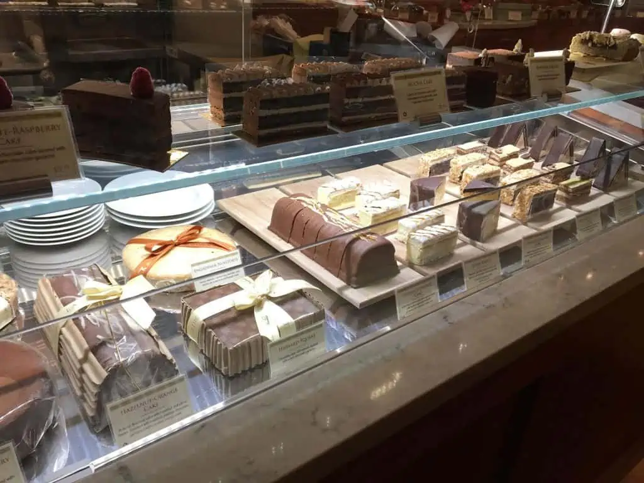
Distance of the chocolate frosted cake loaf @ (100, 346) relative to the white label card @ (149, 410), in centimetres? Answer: 9.9 centimeters
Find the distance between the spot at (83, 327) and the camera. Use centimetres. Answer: 95.4 centimeters
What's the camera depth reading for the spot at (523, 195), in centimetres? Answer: 145.4 centimeters
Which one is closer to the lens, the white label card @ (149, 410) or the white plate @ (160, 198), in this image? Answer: The white label card
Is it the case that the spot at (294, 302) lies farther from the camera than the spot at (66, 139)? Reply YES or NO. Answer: YES
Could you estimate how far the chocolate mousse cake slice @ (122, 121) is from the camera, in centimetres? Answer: 96.2 centimeters
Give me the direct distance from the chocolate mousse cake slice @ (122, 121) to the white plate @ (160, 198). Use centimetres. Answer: 29.8 centimeters
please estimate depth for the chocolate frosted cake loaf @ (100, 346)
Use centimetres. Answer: 94.2 centimeters
